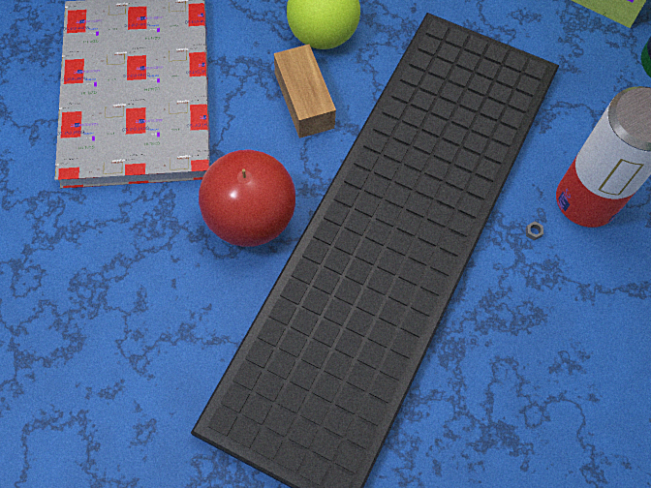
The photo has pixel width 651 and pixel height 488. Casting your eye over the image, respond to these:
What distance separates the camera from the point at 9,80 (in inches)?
28.22

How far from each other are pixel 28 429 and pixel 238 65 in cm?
36.2

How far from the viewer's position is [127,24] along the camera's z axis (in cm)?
72.5

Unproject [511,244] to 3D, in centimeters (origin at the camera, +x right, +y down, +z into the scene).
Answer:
(15.4, 0.0, 66.6)

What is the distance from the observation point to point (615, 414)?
0.612m

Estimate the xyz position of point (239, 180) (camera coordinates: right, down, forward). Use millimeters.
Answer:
(-65, -48, 602)

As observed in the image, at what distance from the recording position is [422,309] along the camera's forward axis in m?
0.623

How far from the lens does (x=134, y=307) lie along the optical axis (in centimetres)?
63.4

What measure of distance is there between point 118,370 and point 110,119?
0.219m

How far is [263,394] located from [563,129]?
354 mm

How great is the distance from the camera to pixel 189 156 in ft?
2.206

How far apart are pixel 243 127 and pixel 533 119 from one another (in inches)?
9.96

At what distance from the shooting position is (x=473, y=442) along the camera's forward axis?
60.0cm

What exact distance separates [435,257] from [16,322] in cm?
33.7

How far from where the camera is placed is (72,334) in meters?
0.624

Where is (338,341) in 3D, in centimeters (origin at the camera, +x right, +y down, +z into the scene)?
(1.0, 7.4, 61.1)

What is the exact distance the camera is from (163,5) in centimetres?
73.5

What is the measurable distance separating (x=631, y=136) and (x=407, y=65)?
0.230 meters
